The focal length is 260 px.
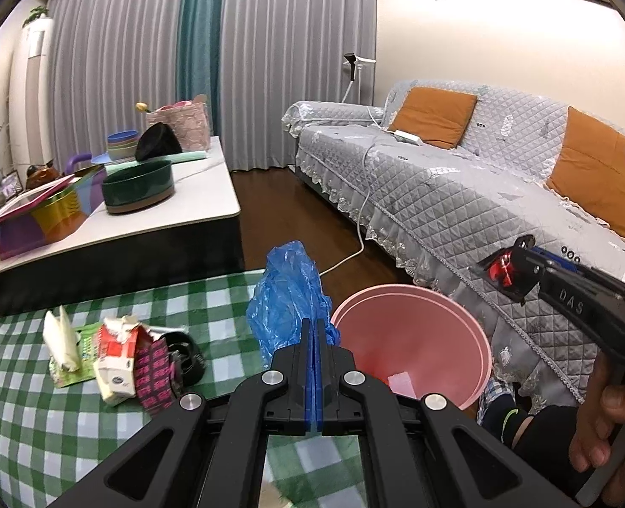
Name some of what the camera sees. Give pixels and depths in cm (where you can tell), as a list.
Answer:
- crumpled blue plastic bag [288,297]: 13.9 cm
- green-white checked counter [25,408]

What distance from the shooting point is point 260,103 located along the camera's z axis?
6.044 feet

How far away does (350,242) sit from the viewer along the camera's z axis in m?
1.137

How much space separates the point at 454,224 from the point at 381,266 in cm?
41.4

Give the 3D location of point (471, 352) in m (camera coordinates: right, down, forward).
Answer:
(0.251, 0.153, 0.335)

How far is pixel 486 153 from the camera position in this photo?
40.05 inches

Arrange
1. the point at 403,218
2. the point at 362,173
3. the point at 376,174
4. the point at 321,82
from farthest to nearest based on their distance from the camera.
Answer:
the point at 321,82 > the point at 362,173 > the point at 376,174 > the point at 403,218

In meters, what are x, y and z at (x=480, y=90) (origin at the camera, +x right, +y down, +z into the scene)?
(0.892, -0.884, 0.971)

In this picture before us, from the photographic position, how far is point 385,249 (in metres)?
0.925

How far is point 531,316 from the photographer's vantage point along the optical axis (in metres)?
0.398

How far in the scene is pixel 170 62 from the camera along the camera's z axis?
1370 millimetres

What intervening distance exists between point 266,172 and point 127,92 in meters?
1.403

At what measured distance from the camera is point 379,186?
2.886 feet

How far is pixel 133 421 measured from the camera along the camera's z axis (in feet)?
0.567

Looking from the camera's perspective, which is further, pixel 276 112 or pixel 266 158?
pixel 266 158

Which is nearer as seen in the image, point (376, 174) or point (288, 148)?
point (376, 174)

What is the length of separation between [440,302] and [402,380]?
19.3 centimetres

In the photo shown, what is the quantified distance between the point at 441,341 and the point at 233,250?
38.5cm
